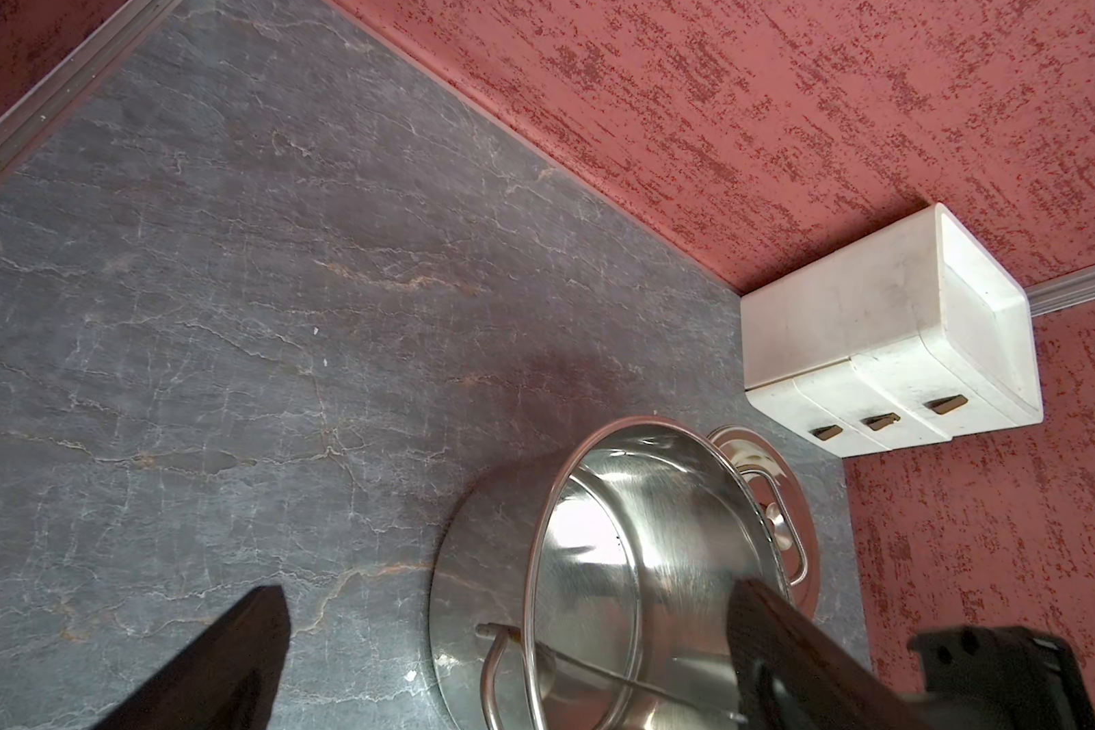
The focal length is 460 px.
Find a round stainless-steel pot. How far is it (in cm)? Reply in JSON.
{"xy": [602, 544], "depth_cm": 49.7}
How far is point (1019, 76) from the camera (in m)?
0.49
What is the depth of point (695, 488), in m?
0.43
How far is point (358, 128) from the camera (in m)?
0.51
